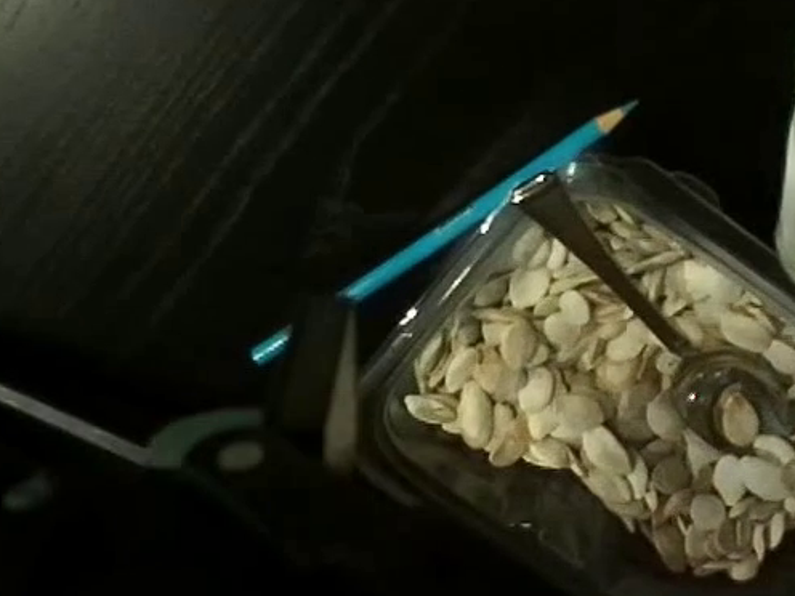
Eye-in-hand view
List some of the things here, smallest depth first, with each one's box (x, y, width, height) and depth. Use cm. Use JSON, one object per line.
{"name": "pumpkin seed", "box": [736, 457, 51, 46], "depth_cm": 41.8}
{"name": "pumpkin seed", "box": [718, 389, 42, 58], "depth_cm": 41.8}
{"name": "pumpkin seed", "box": [580, 425, 52, 51], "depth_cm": 42.0}

